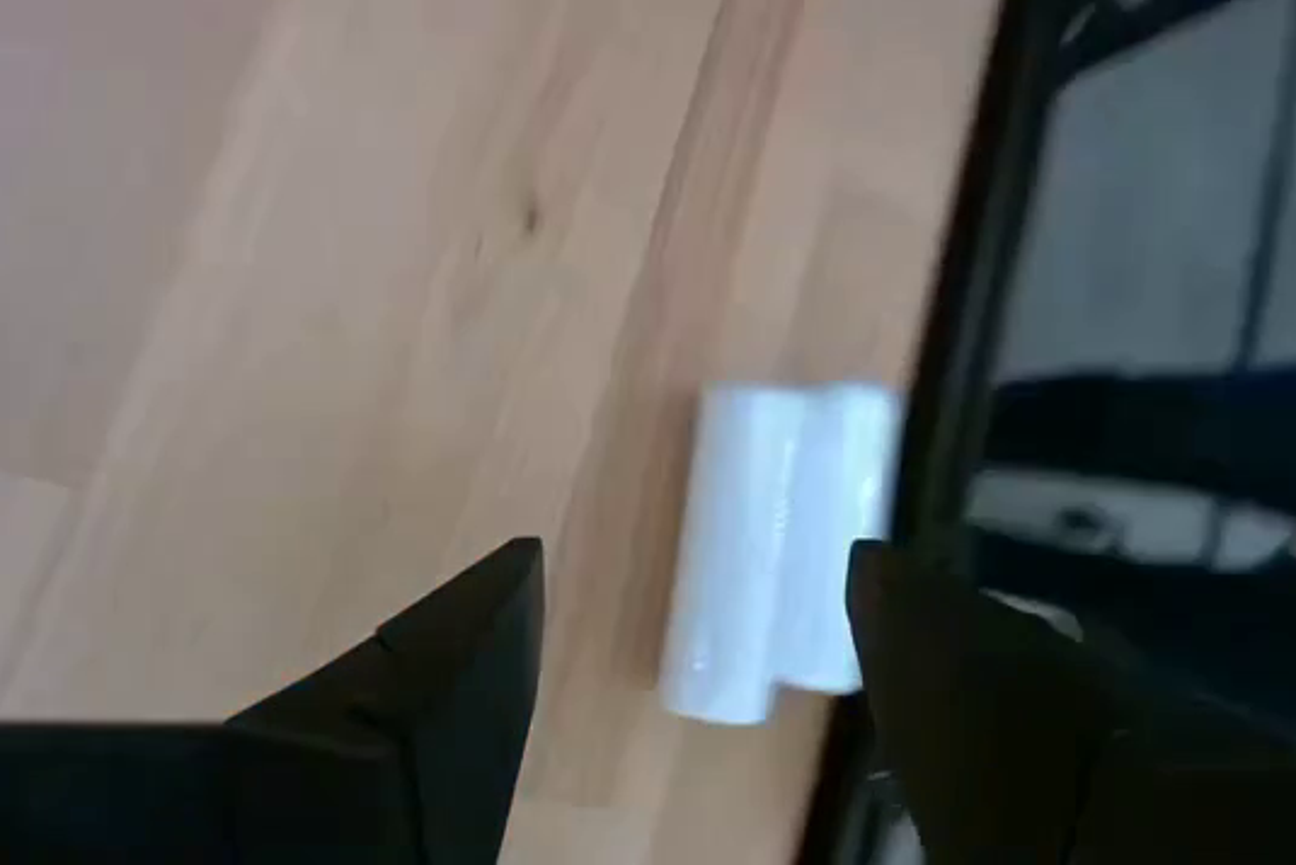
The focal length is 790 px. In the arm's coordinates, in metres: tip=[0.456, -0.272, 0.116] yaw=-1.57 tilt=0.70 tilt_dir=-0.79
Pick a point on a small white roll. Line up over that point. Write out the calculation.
Small white roll: at (715, 682)
Spot straight below the gripper: (458, 555)
Offset right in the image: about 0.058 m
Offset up in the image: about -0.032 m
Image right, in the arm's axes = (cos(yaw), sin(yaw)) = (cos(-1.57), sin(-1.57)) = (0.001, -1.000)
Image up, in the arm's axes = (-sin(yaw), cos(yaw)) = (1.000, 0.001)
Move = offset right * image right + offset up * image up = 0.058 * (0.001, -1.000) + (-0.032) * (1.000, 0.001) = (-0.032, -0.058) m
New position = tip + move = (0.456, -0.272) + (-0.032, -0.058) = (0.424, -0.330) m
Length of the move = sqrt((-0.032)^2 + (-0.058)^2) = 0.066 m
Lined up before moving (within 0.02 m)? 0.066 >= 0.02, so no
